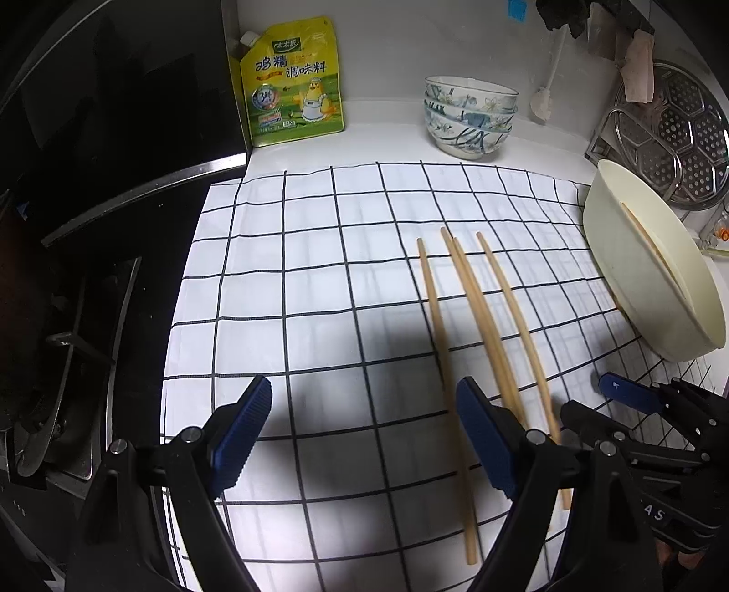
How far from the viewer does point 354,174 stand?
0.816 ft

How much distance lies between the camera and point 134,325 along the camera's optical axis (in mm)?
173

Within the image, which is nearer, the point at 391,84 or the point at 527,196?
the point at 527,196

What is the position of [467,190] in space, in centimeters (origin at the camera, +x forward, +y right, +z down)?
(25.7, 10.7, -12.0)

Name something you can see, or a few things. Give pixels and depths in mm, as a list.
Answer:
- yellow seasoning pouch (294, 82): 260 mm

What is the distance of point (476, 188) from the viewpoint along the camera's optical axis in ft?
0.85

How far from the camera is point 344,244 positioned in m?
0.21

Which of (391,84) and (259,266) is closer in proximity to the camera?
(259,266)

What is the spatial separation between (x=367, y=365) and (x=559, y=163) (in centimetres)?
48.4

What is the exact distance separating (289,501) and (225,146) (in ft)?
1.17

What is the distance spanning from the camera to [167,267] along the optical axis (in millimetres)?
204

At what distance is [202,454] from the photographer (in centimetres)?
6.3

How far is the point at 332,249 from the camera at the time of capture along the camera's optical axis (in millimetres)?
211

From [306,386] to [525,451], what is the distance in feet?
0.41

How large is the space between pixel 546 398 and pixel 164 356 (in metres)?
0.27

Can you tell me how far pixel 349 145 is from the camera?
0.31 meters

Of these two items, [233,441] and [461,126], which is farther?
[461,126]

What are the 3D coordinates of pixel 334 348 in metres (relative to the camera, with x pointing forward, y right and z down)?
(0.172, -0.019, 0.026)
